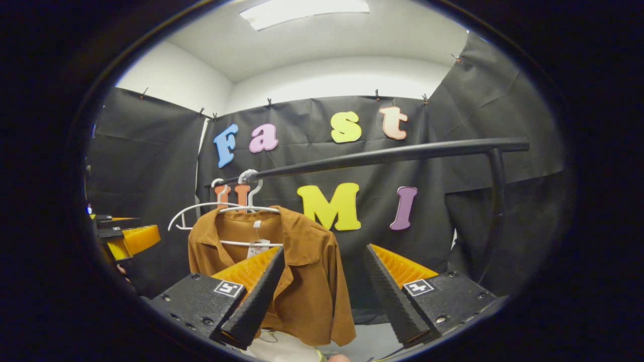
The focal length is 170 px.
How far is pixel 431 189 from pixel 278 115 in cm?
118.8

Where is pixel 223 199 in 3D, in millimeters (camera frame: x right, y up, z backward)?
(-677, -110, -936)

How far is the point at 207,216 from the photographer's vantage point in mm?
306

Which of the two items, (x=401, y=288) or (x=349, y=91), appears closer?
(x=401, y=288)

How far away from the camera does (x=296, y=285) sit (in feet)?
0.994

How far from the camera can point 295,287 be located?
301 mm

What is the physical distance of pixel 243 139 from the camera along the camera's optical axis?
990mm

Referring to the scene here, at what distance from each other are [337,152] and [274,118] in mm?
525

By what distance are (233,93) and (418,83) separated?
2.159 meters

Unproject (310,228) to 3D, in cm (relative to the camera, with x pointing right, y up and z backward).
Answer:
(-2.9, -10.6, -33.8)

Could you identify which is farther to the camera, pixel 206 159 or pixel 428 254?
pixel 206 159

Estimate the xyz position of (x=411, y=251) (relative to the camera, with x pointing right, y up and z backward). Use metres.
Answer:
(0.576, -0.496, -0.860)

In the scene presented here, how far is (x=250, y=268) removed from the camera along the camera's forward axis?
3.83 inches

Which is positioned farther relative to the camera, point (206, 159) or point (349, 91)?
point (349, 91)

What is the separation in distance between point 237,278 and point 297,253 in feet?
0.834

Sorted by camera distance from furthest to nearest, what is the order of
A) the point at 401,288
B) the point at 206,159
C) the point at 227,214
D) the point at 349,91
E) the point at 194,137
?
the point at 349,91, the point at 206,159, the point at 194,137, the point at 227,214, the point at 401,288

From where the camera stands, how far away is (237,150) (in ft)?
3.213

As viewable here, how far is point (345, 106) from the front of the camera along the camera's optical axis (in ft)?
3.370

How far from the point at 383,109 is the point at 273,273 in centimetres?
124.6

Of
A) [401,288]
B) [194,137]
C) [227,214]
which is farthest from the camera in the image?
[194,137]

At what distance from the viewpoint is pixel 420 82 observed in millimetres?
1169

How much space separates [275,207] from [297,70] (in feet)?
6.074

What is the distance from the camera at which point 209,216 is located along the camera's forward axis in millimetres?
304
